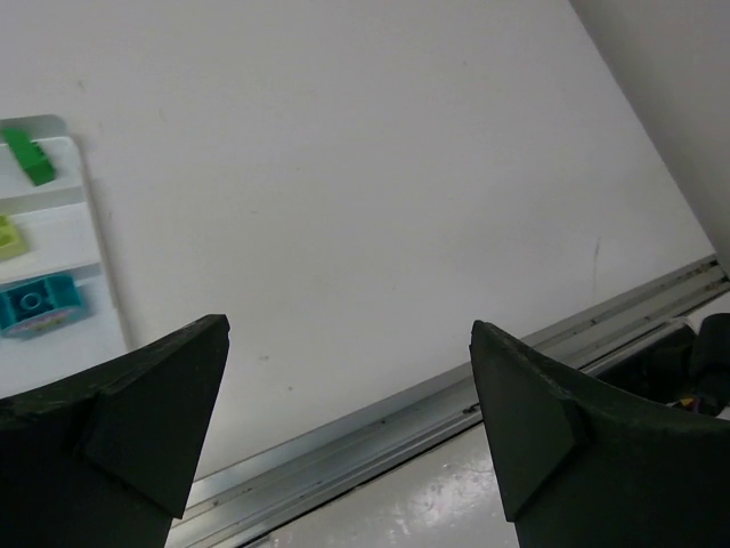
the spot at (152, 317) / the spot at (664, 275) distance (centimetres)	68
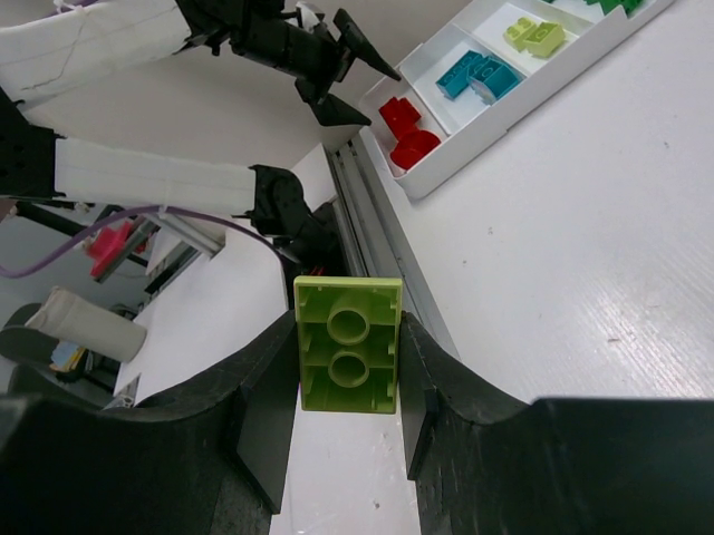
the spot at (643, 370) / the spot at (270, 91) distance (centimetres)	68
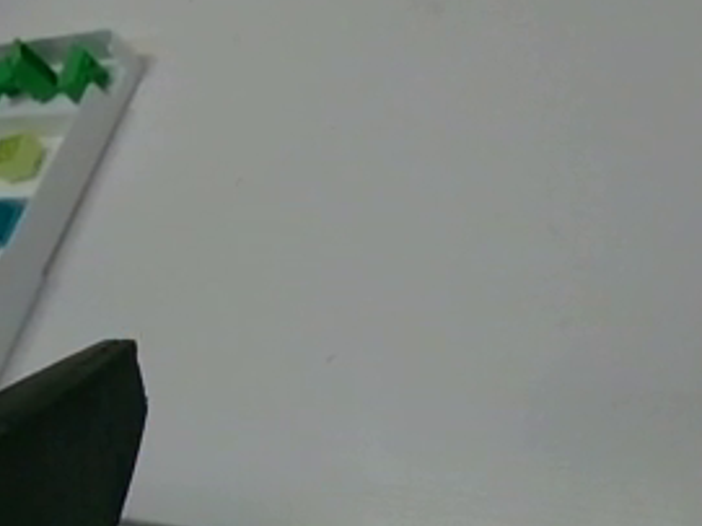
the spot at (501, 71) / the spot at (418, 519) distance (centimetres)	29
